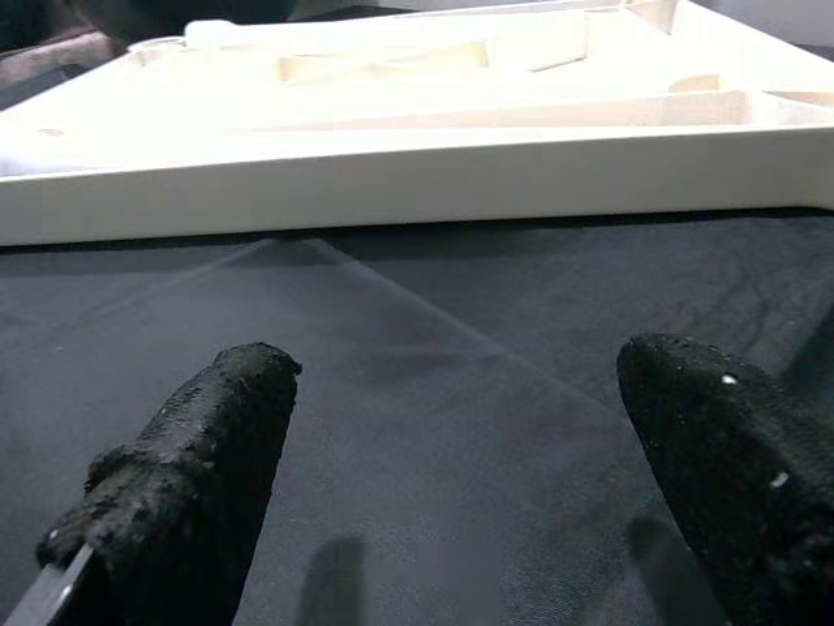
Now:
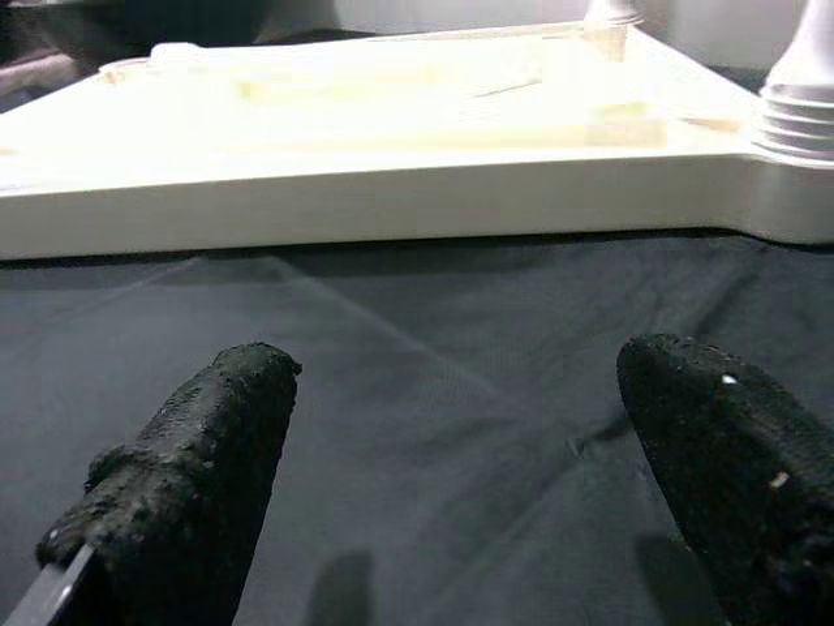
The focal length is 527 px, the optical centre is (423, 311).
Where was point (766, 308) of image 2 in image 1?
out of view
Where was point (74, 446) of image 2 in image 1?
hidden
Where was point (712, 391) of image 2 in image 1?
on the gripper
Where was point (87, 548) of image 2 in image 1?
on the gripper
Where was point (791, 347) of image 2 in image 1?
out of view
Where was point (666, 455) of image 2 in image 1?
on the gripper
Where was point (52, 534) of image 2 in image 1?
on the gripper
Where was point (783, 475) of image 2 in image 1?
on the gripper
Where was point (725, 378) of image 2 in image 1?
on the gripper
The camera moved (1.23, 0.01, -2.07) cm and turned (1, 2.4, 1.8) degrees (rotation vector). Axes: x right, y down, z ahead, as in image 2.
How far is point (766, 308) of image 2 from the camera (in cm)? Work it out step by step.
Same point in image 1: out of view, so can't triangulate
Depth ≈ 15.6 cm
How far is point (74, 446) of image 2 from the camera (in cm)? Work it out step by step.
Same point in image 1: hidden, so can't triangulate
Depth ≈ 14.3 cm
